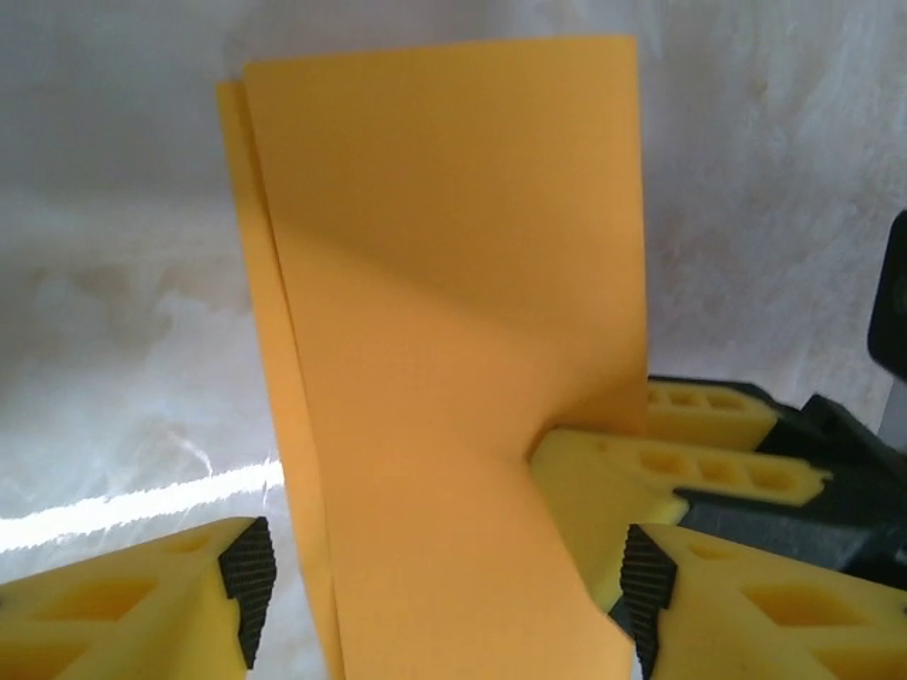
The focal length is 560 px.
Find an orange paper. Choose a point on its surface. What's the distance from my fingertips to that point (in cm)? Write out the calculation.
Where the fingertips would meet: at (449, 548), depth ≈ 9.4 cm
Orange paper: at (448, 191), depth ≈ 12.6 cm
Ahead = object depth - fingertip depth = 12.6 - 9.4 = 3.2 cm
Right of the fingertips ≈ 0.0 cm
Down from the fingertips ≈ -6.9 cm
Distance = √(ahead² + right² + down²) = √(3.2² + 0.0² + (-6.9)²) = 7.6 cm
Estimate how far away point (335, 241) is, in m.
0.13
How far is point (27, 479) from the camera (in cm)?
11.3
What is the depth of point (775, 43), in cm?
24.6
